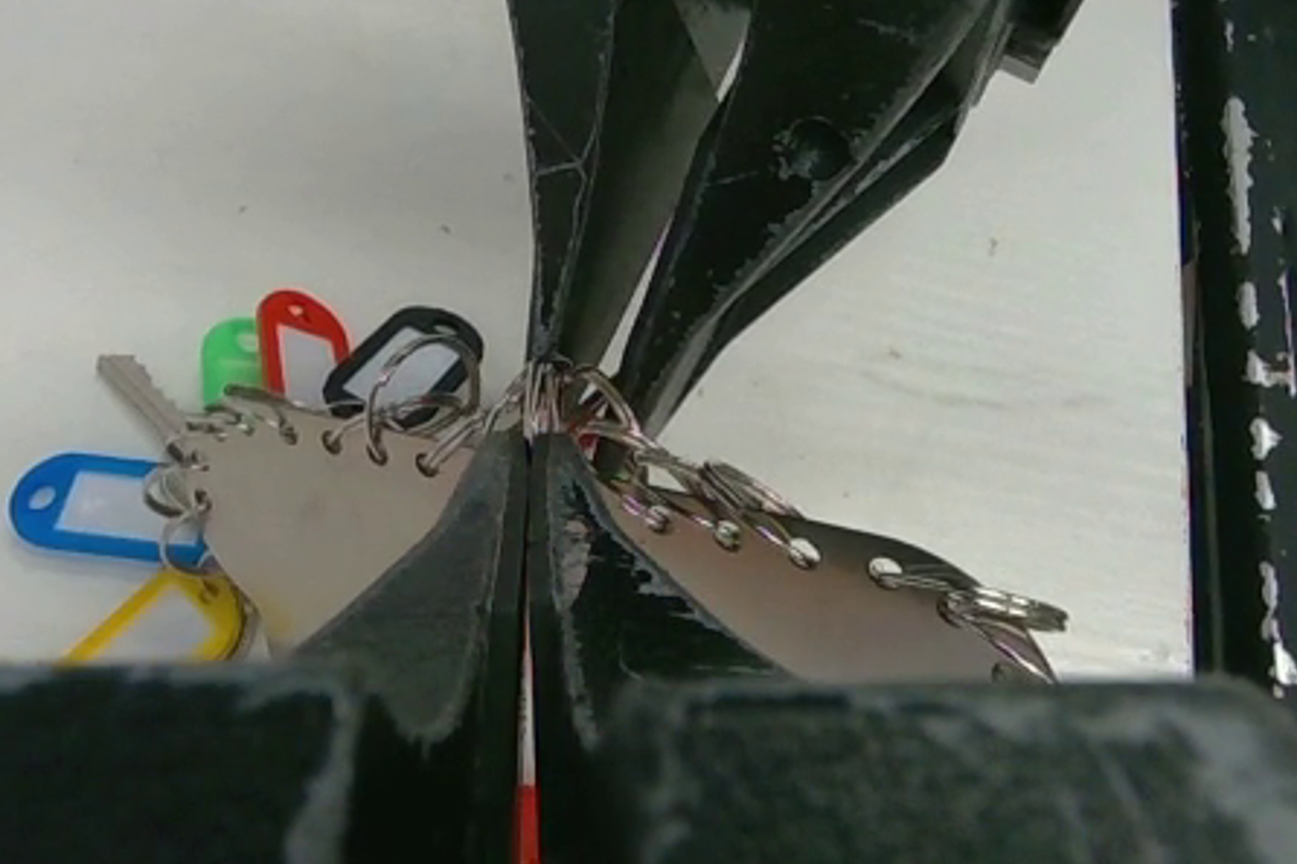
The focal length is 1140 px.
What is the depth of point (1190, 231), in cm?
27.2
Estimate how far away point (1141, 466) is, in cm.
24.4
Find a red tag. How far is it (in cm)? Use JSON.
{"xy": [286, 312], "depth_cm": 26.2}
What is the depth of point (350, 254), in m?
0.269
